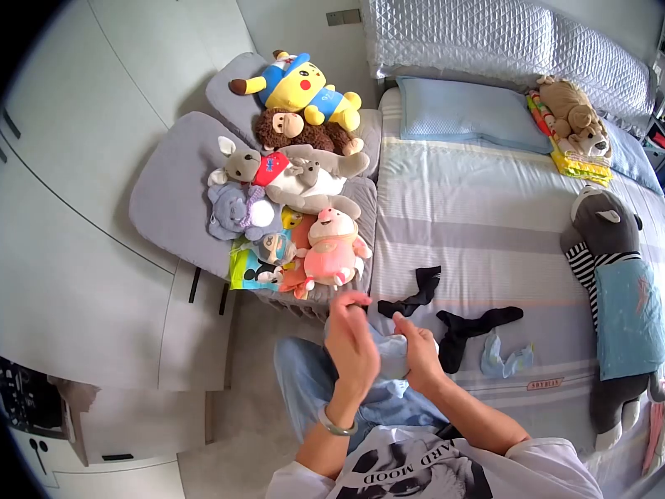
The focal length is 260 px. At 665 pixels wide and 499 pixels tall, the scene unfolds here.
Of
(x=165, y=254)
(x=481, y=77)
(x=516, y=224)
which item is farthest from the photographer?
(x=481, y=77)

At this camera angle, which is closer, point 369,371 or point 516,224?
point 369,371

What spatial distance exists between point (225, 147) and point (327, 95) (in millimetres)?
492

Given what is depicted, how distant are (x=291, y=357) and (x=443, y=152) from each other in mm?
858

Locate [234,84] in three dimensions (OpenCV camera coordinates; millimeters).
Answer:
(-352, -561, 697)

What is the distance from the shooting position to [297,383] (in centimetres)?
55.9

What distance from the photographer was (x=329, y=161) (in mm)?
696

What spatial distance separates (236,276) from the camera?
645mm

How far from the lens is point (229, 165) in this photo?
0.575 meters

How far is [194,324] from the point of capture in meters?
0.872

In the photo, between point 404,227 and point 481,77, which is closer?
point 404,227

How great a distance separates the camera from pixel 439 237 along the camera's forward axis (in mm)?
704

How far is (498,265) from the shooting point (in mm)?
633

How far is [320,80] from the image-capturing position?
0.825 m

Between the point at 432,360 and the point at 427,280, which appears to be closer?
the point at 432,360

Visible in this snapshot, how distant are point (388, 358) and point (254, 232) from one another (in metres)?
0.455

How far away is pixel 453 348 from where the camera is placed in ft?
1.767

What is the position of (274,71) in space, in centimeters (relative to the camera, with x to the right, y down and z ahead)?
(-23.0, -63.7, 74.2)

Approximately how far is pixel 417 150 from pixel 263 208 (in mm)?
591

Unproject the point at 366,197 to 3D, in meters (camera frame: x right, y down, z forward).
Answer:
(0.106, -0.166, 0.794)

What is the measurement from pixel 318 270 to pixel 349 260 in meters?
0.081

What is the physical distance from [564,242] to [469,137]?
0.555 m

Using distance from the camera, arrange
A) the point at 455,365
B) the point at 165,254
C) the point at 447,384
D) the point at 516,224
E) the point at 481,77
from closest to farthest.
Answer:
the point at 447,384 < the point at 455,365 < the point at 516,224 < the point at 165,254 < the point at 481,77
